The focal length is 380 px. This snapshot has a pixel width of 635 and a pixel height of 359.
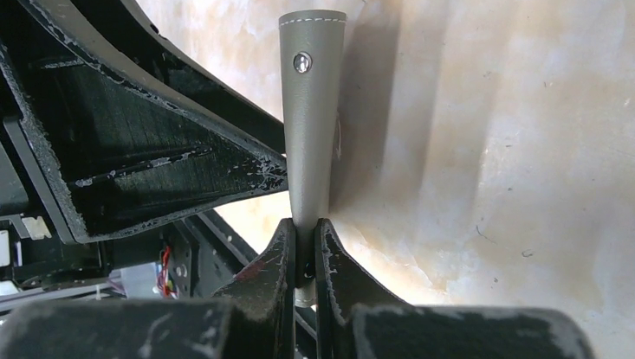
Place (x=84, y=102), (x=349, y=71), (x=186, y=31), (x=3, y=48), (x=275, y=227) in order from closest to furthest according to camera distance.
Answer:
(x=3, y=48) → (x=84, y=102) → (x=349, y=71) → (x=275, y=227) → (x=186, y=31)

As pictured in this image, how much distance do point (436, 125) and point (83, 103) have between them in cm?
12.8

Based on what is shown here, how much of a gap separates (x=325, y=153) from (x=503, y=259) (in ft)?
0.239

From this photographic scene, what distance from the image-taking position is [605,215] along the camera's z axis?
105 mm

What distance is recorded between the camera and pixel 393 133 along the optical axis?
0.541 feet

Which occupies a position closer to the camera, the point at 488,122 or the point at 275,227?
the point at 488,122

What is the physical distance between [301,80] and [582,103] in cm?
8.3

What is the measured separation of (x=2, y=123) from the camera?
119 millimetres

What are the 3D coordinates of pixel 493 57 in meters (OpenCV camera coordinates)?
(0.060, -0.042, 0.127)

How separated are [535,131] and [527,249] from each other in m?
0.039

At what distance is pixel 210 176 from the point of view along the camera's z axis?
147 mm

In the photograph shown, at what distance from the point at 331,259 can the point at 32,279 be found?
0.362m

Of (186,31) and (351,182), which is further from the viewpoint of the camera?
(186,31)

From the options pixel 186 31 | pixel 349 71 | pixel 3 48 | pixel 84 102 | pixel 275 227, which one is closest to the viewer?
pixel 3 48

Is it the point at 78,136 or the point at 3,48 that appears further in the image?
the point at 78,136

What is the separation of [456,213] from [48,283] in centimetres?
37.5

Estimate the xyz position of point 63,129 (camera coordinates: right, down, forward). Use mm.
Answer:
(-85, -17, 124)

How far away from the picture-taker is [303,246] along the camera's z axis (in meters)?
0.127

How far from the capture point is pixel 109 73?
117 millimetres

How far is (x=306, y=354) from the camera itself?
0.780ft

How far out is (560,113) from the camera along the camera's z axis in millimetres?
112

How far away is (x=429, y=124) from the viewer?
15.0cm

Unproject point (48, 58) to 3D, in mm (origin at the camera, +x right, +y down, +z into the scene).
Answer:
(-84, -38, 116)
